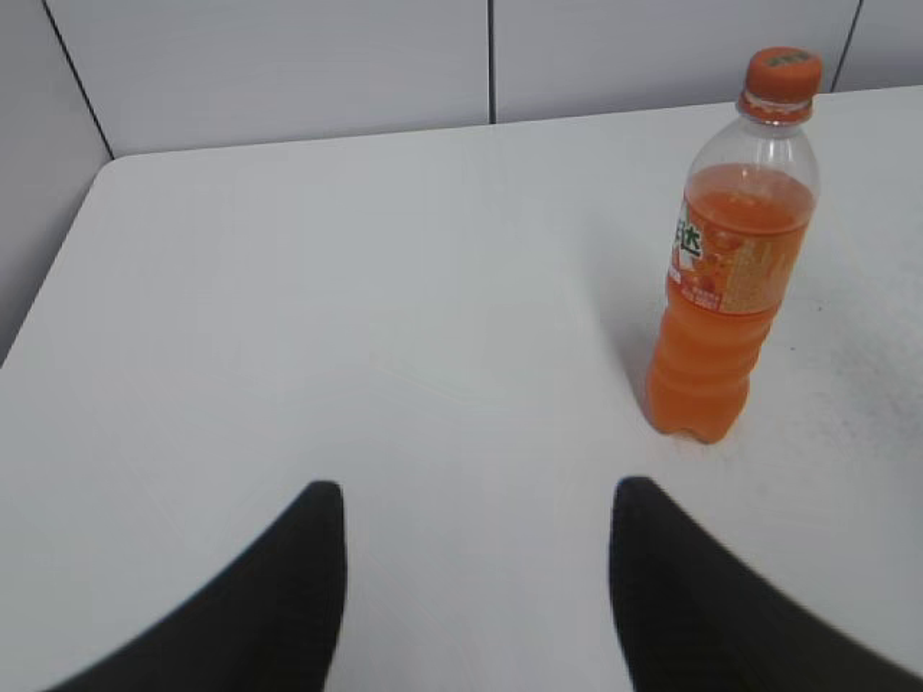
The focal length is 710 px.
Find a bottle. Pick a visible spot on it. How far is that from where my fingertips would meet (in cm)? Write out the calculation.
Where the fingertips would meet: at (477, 531), depth ≈ 12.0 cm
Bottle: at (729, 276), depth ≈ 34.8 cm
Forward = object depth − fingertip depth = 34.8 − 12.0 = 22.8 cm
Right of the fingertips ≈ 12.8 cm
Down from the fingertips ≈ -5.8 cm
Distance = √(forward² + right² + down²) = √(22.8² + 12.8² + (-5.8)²) = 26.8 cm
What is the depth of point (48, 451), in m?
0.45
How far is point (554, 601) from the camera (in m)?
0.36
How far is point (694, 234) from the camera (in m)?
0.35
